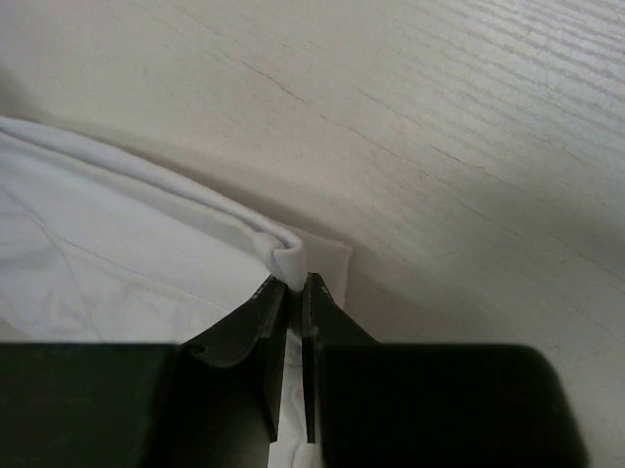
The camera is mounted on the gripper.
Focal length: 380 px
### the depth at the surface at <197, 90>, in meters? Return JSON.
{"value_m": 0.196}

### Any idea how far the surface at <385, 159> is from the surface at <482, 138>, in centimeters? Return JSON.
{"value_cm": 3.7}

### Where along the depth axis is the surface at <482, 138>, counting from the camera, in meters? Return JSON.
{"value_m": 0.135}

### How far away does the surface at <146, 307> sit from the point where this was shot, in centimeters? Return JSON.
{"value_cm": 22.3}

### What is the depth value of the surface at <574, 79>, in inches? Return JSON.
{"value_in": 4.7}

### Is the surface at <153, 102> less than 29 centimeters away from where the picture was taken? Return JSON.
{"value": true}

